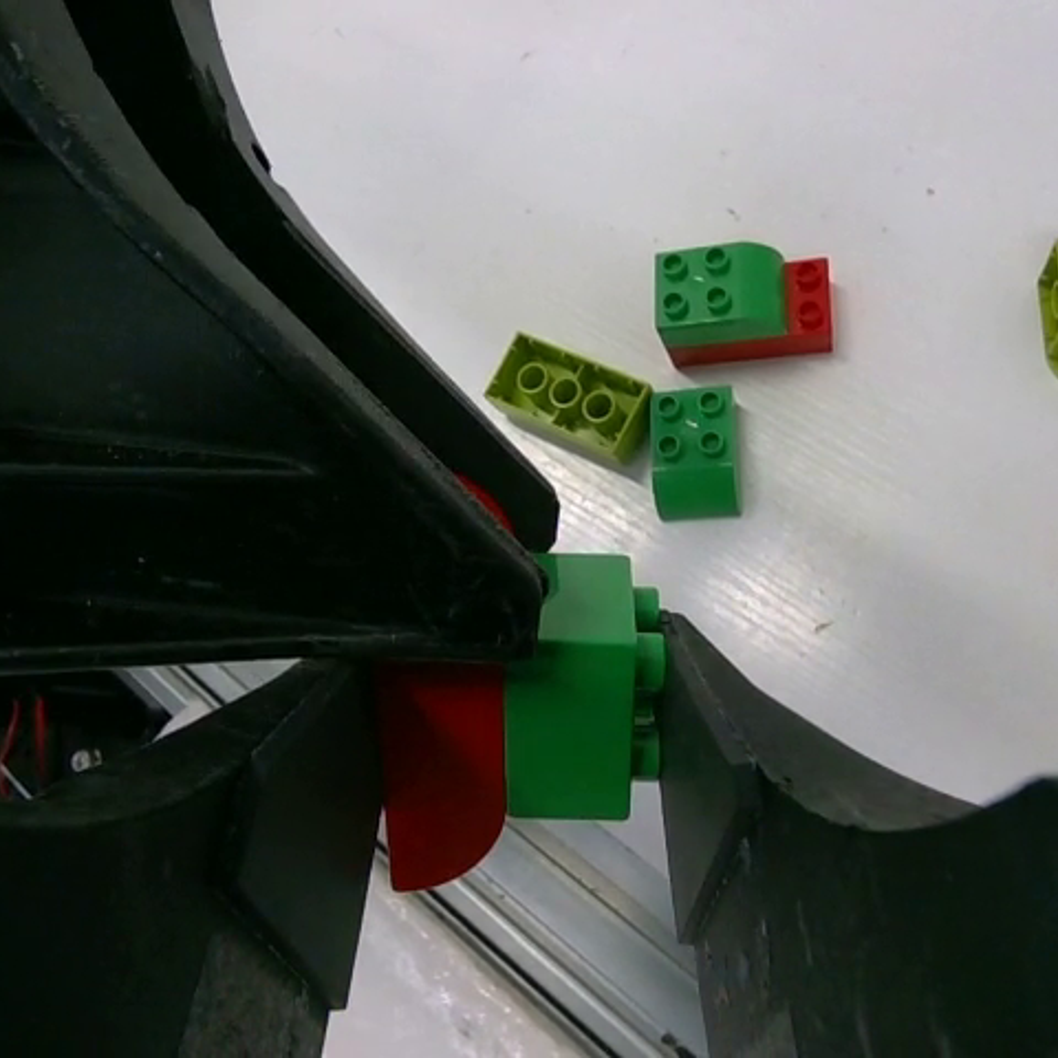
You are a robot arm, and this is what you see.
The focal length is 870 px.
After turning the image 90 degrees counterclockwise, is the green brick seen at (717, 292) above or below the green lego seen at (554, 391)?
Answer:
Above.
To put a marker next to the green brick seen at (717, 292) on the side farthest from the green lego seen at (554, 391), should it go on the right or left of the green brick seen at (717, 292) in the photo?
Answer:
Right.
